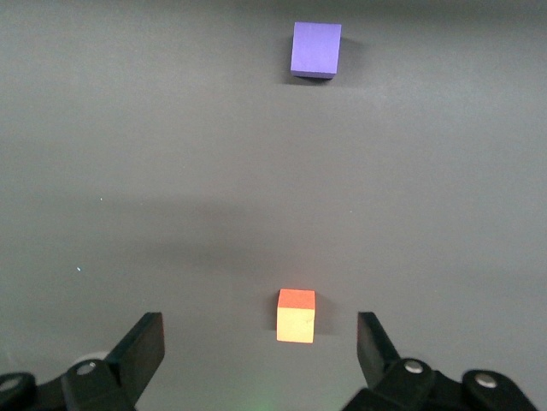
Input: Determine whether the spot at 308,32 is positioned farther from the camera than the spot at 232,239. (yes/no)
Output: No
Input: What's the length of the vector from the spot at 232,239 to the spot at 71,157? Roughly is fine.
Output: 0.31m
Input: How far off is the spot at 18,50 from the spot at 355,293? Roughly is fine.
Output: 0.68m
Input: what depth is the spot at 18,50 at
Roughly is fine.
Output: 0.53m
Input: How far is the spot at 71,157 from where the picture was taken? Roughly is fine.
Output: 0.56m
